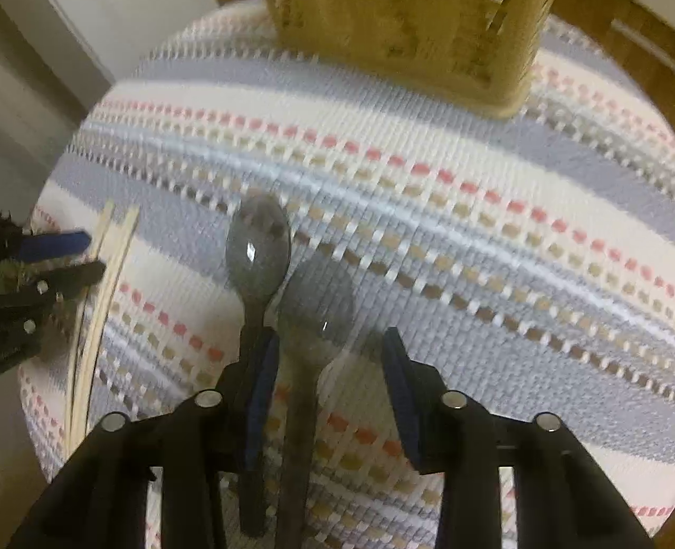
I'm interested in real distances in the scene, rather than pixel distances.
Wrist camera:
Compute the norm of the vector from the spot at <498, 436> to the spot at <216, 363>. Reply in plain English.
About 159 millimeters apart.
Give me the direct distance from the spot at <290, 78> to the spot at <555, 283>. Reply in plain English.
They're about 250 millimeters apart.
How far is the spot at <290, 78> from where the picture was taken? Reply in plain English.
The depth is 235 millimeters.
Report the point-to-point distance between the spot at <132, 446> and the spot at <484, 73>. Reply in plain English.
That's roughly 253 millimeters.
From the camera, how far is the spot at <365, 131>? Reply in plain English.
Close to 207 millimeters.
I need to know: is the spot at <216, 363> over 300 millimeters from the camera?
no
